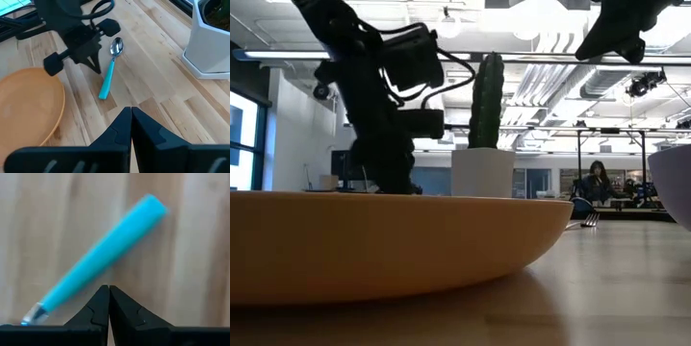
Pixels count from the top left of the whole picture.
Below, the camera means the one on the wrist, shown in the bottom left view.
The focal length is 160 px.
The distance separating the teal handle at 105,248 from the fingertips is 32 millimetres.
